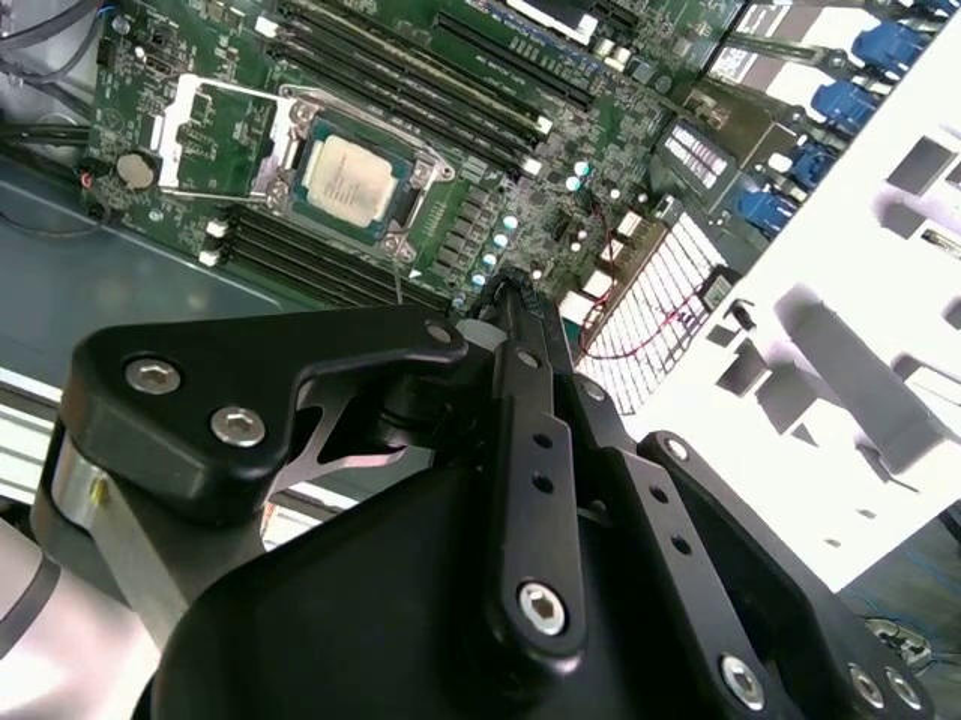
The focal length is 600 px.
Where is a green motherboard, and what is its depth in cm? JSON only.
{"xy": [341, 153], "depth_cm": 32.6}
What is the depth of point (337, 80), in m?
0.311
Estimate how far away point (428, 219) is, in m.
0.352
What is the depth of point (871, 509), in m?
0.488
